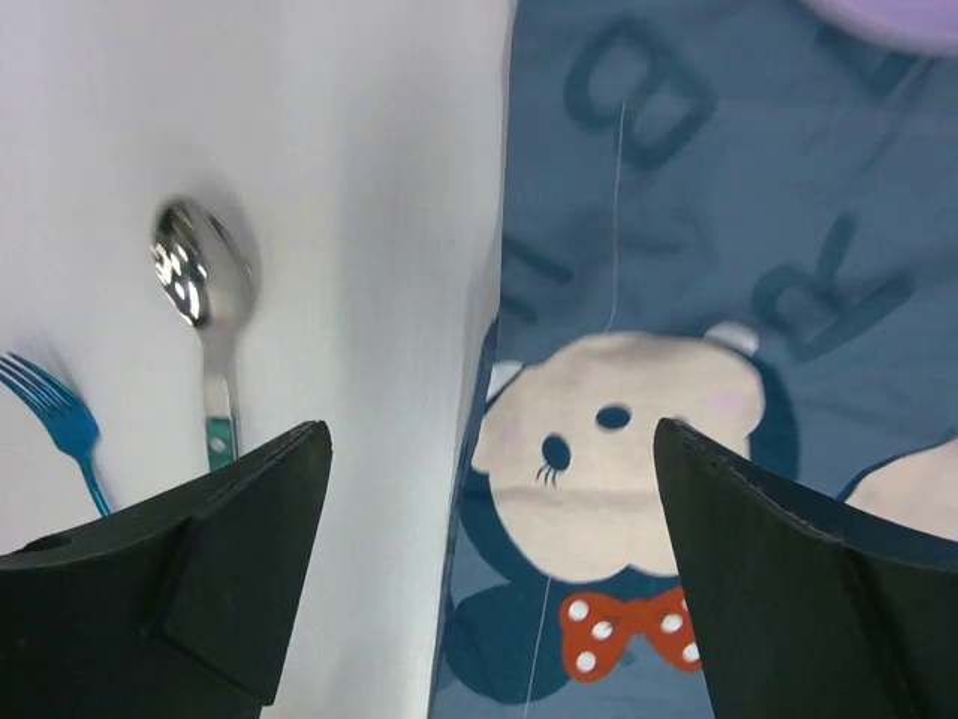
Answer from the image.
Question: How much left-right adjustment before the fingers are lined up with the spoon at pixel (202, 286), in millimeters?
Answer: left by 124 millimeters

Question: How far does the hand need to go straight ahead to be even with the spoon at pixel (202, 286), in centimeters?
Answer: 10.2 centimeters

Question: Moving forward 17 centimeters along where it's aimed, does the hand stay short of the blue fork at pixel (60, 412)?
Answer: no

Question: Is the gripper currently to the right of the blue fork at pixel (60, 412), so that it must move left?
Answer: yes

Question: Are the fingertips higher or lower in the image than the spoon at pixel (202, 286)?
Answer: lower

